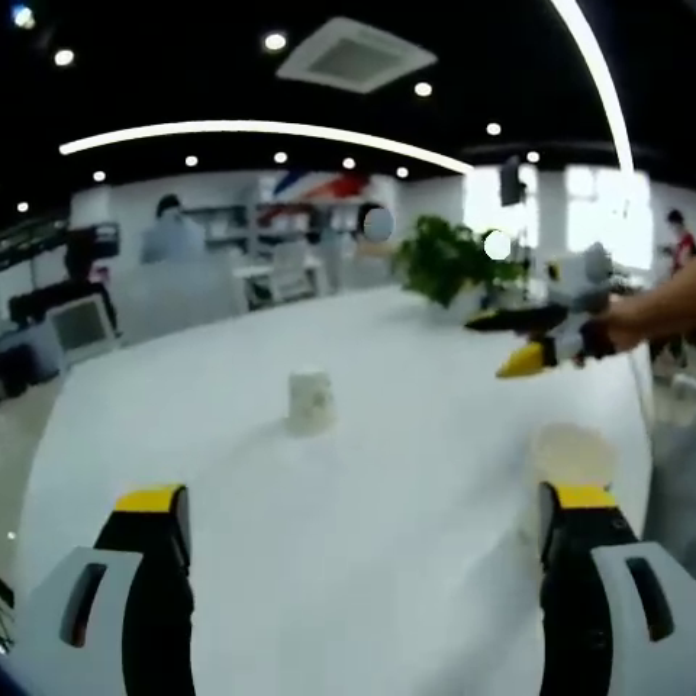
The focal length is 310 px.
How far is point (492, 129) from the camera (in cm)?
302.2
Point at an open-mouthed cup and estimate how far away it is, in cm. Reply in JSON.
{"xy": [573, 453], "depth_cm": 18.5}
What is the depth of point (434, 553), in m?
0.222
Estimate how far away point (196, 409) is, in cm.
46.3
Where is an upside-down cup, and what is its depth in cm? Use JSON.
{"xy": [311, 402], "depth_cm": 38.9}
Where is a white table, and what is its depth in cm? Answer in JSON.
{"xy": [340, 580], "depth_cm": 20.2}
